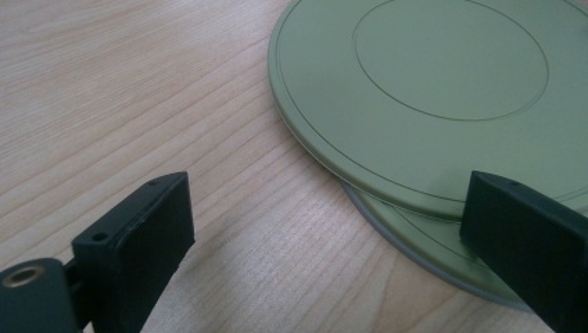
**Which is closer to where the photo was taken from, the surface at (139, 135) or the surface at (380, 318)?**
The surface at (380, 318).

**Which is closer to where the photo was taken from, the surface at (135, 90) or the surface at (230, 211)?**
The surface at (230, 211).

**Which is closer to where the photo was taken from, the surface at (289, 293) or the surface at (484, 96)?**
The surface at (289, 293).

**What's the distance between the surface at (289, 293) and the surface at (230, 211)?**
Around 3.6 cm.

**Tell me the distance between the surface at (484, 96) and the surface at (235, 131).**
Around 10.6 cm.

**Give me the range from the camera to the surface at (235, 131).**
Around 13.3 cm.

